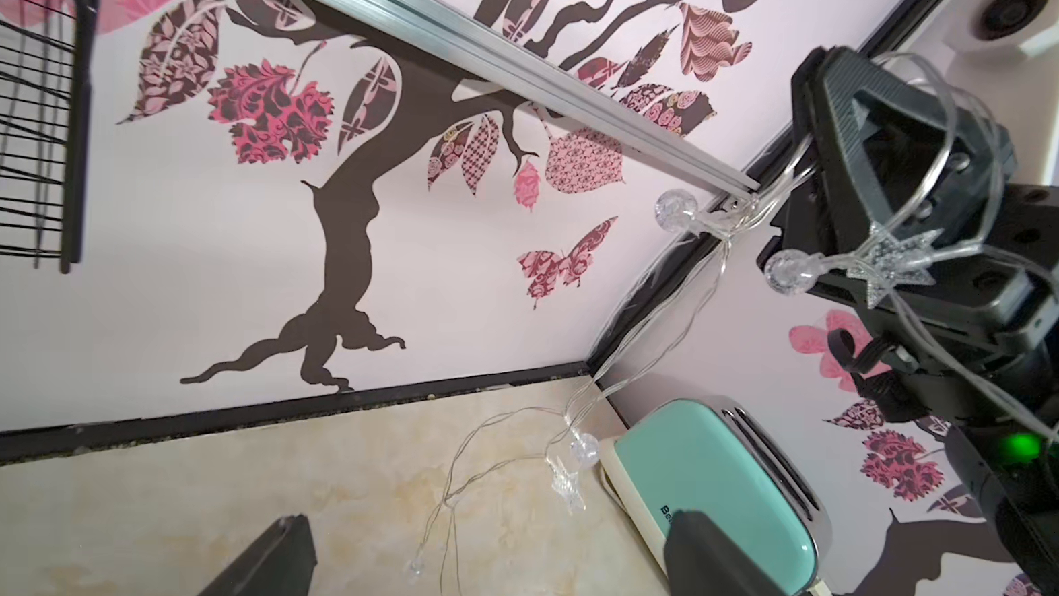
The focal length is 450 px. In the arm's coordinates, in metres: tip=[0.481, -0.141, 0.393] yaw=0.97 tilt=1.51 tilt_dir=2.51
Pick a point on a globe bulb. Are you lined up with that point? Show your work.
Globe bulb: pixel (792, 279)
Where the gripper would land if it went straight down: below the image
Error right in the image ~ 0.113 m
Error up in the image ~ 0.108 m
Image right, in the arm's axes = (cos(yaw), sin(yaw)) = (cos(0.97), sin(0.97)) = (0.565, 0.825)
Image up, in the arm's axes = (-sin(yaw), cos(yaw)) = (-0.825, 0.565)
Move = error right * image right + error up * image up = 0.113 * (0.565, 0.825) + 0.108 * (-0.825, 0.565) = (-0.025, 0.154) m
Target = tip + move = (0.481, -0.141) + (-0.025, 0.154) = (0.456, 0.013) m
Length of the move = sqrt((-0.025)**2 + 0.154**2) = 0.156 m
Lined up (within 0.02 m)? 0.156 >= 0.02, so no
